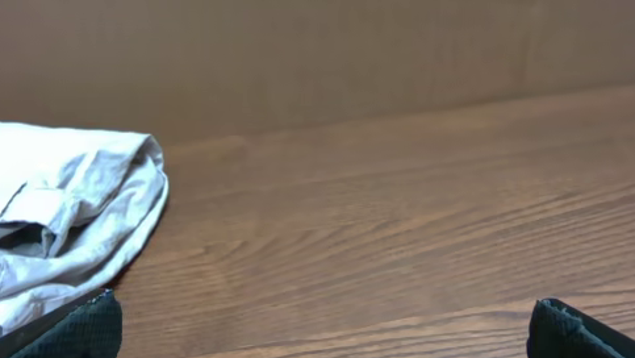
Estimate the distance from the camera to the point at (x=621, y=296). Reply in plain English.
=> Its depth is about 30.9cm.
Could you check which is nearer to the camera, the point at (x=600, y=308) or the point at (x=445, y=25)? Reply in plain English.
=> Pretty sure it's the point at (x=600, y=308).
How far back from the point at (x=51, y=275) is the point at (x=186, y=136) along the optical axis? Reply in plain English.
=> by 31.8cm
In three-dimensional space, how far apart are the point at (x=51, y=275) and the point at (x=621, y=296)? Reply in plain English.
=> Estimated: 40.5cm.
